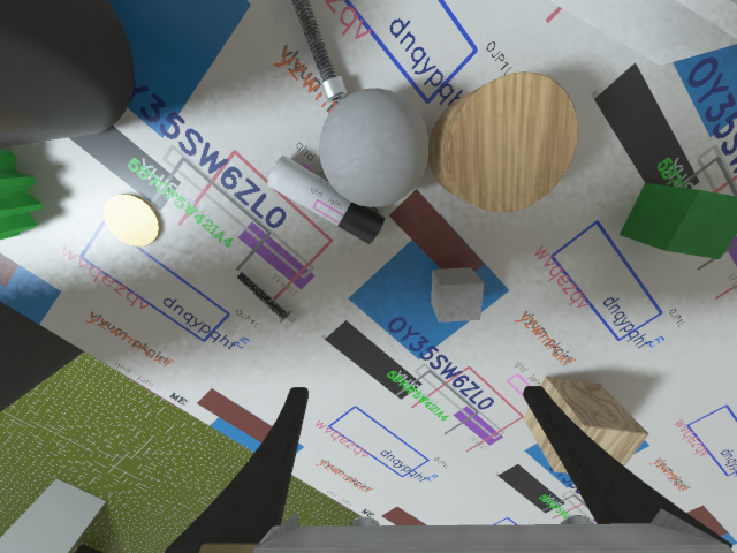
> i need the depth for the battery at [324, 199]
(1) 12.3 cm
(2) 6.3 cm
(1)
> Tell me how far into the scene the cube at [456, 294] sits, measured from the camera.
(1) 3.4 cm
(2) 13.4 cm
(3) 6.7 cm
(2)
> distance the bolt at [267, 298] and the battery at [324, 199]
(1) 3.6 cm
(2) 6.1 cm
(2)
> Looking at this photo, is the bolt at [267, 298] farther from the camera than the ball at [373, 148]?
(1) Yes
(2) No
(1)
